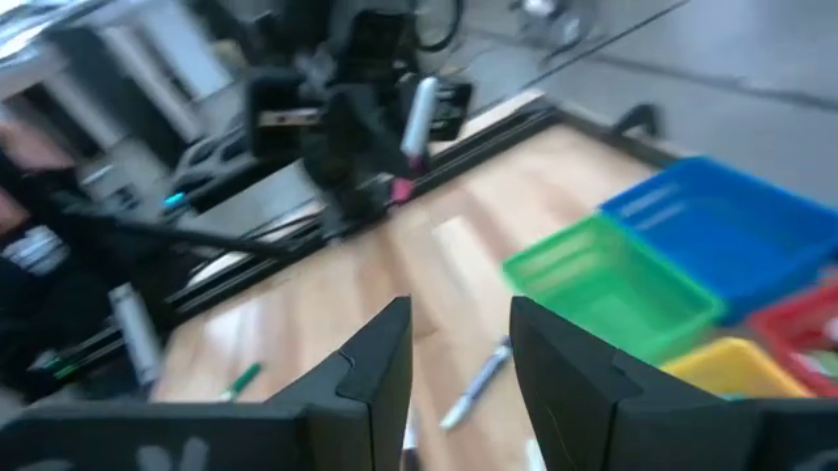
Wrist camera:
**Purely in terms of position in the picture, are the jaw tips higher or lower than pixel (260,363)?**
higher

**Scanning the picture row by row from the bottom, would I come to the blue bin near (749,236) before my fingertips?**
no

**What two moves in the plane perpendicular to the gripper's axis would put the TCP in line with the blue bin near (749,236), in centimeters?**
right 28.8, down 7.8

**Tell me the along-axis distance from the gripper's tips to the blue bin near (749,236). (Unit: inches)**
10.3

